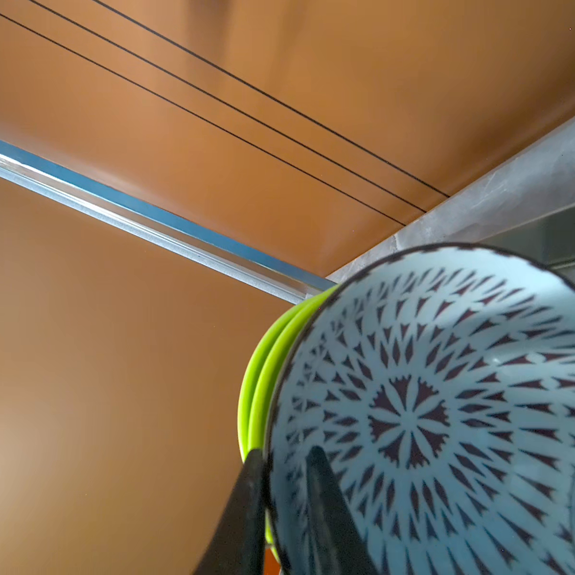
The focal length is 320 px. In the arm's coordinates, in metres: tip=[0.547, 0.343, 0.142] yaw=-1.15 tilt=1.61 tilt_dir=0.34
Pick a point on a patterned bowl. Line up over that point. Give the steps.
Patterned bowl: pixel (460, 370)
Where the gripper would land: (484, 542)
Offset right in the picture ≈ 0.036 m (measured parallel to the ground, though from here the point appears left of the landing spot)
Offset up in the picture ≈ 0.033 m
Picture right, in the arm's axes = (cos(yaw), sin(yaw)) = (cos(-1.15), sin(-1.15)) = (0.408, -0.913)
Picture up, in the arm's axes = (-sin(yaw), cos(yaw)) = (0.913, 0.408)
Move = offset right * picture right + offset up * picture up = 0.036 * (0.408, -0.913) + 0.033 * (0.913, 0.408) = (0.045, -0.019) m
Goal = tip + move = (0.547, 0.343) + (0.045, -0.019) = (0.592, 0.324) m
Length of the move = sqrt(0.045^2 + (-0.019)^2) = 0.049 m
Lined up before moving (within 0.02 m)? 0.049 >= 0.02, so no
